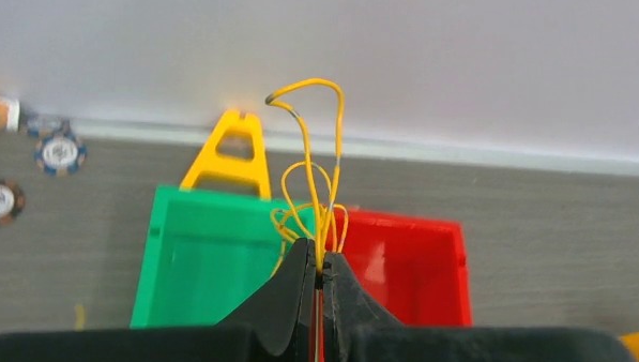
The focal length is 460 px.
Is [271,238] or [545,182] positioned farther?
[545,182]

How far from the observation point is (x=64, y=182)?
397mm

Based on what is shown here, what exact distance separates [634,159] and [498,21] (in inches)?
13.66

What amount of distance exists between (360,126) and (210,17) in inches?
7.51

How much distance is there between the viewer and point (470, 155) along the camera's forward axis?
0.52 m

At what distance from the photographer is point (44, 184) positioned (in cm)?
39.2

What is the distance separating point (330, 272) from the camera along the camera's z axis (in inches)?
4.59

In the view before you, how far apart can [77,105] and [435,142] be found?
1.173 feet

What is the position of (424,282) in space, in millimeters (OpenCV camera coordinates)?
(94, 91, 407)

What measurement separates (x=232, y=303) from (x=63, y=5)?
0.25 metres

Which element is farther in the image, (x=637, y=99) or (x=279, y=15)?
(x=637, y=99)

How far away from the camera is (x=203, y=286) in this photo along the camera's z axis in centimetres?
37.9

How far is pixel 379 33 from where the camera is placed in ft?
1.21

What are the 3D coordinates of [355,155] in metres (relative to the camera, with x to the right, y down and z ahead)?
(0.038, -0.025, 0.480)

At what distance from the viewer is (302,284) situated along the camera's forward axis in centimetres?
10.8

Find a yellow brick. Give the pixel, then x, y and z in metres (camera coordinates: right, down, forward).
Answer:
(227, 150), at (-0.087, -0.028, 0.443)

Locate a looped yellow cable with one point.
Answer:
(307,150)

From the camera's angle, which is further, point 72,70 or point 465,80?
point 465,80

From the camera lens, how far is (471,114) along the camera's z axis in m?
0.47
